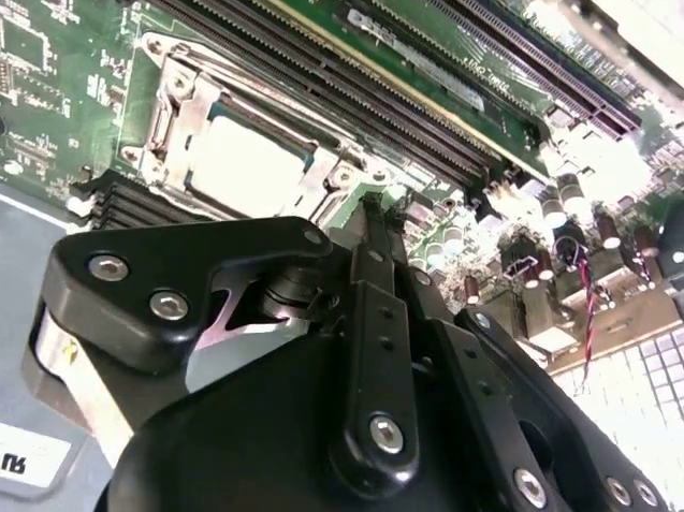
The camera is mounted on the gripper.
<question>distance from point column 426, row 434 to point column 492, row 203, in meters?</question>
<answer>Approx. 0.103 m.</answer>
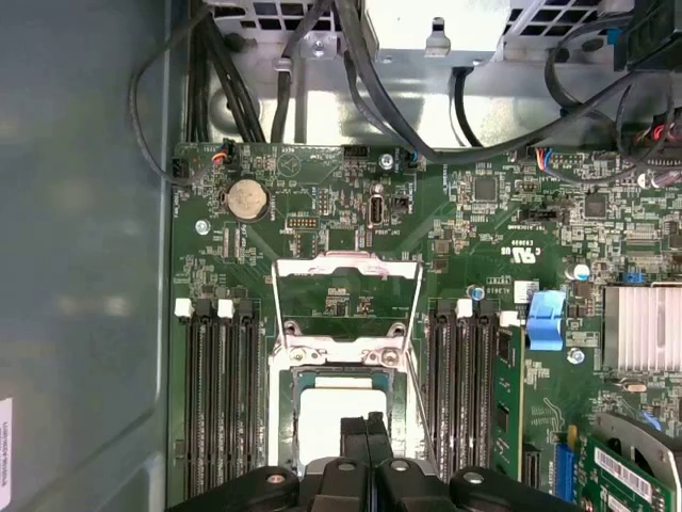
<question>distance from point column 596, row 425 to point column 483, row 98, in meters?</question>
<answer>Approx. 0.175 m.</answer>
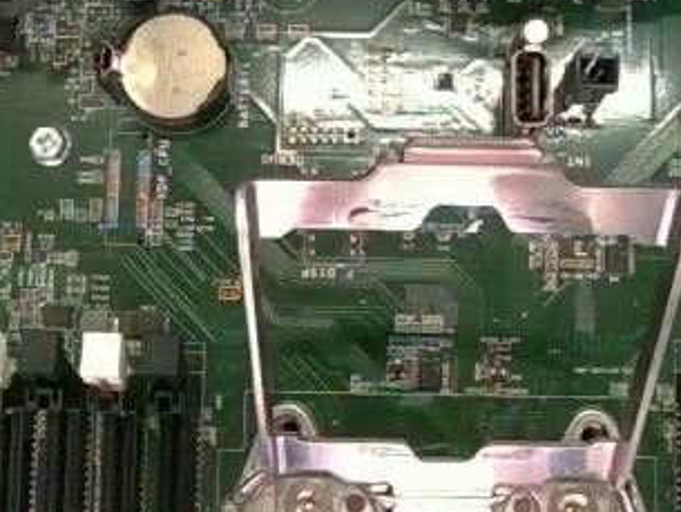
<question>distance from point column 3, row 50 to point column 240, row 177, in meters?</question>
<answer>Approx. 0.052 m.</answer>
